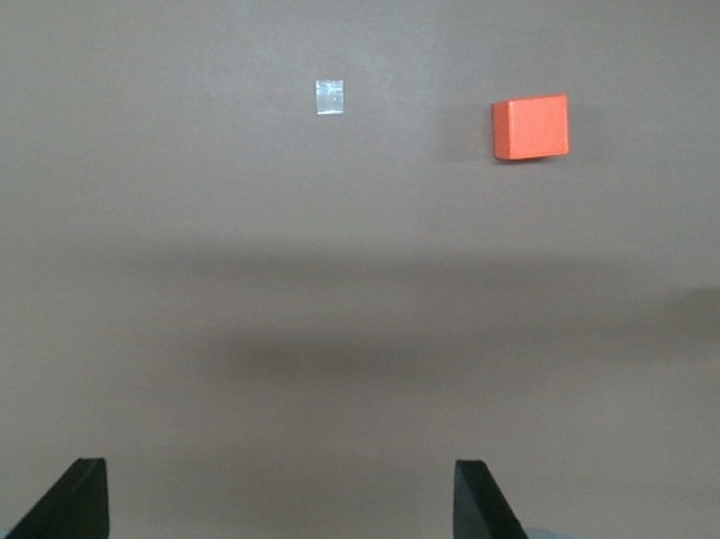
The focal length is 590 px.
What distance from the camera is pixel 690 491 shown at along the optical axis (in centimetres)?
61.7

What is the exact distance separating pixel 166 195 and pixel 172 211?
1.6 cm

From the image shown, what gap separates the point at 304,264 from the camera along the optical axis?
54.8 centimetres

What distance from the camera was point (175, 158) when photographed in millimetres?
520

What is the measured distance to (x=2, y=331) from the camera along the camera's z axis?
0.546 metres

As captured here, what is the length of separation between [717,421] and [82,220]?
0.641m

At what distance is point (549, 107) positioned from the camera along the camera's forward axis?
19.15 inches

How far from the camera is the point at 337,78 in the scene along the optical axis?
20.17 inches

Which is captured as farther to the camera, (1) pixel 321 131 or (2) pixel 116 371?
(2) pixel 116 371

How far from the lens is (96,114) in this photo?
507 mm

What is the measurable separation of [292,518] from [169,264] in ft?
0.942

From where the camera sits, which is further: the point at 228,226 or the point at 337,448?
the point at 337,448

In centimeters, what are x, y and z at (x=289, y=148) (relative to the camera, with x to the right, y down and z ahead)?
(-6.4, -10.9, 52.4)

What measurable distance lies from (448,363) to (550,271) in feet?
0.423

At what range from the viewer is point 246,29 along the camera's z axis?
499 mm

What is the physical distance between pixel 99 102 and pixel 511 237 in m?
0.393

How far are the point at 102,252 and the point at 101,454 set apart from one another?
0.680ft

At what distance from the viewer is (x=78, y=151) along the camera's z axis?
51.4 cm

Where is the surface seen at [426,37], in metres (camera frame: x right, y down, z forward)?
(0.057, -0.202, 0.509)

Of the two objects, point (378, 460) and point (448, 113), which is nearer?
point (448, 113)

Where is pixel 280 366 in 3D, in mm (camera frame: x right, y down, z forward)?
(-77, 94, 568)
